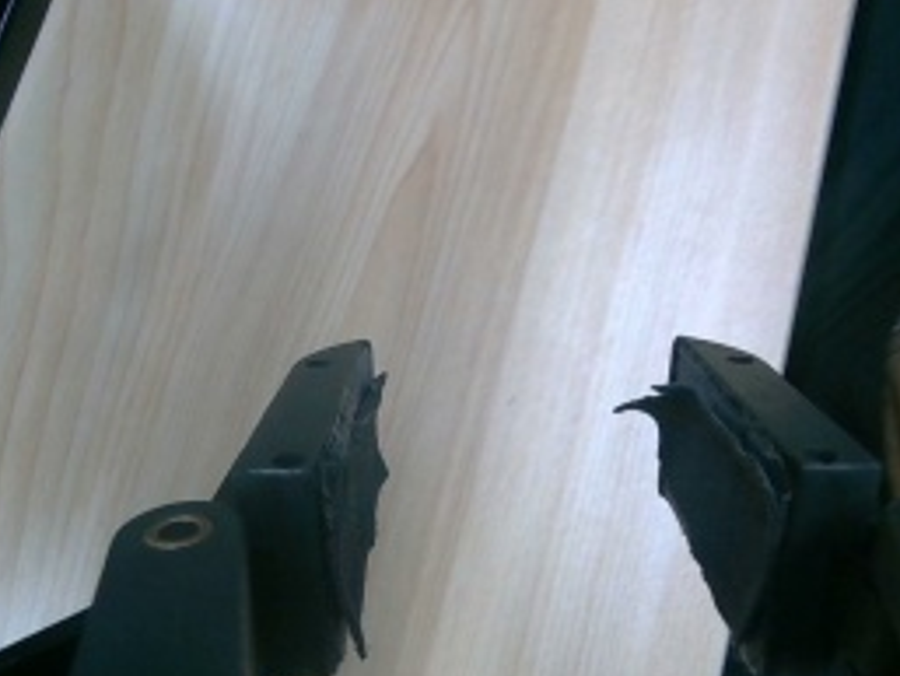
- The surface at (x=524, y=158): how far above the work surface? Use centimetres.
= 0.0
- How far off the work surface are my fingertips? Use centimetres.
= 11.2
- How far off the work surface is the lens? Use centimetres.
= 22.2
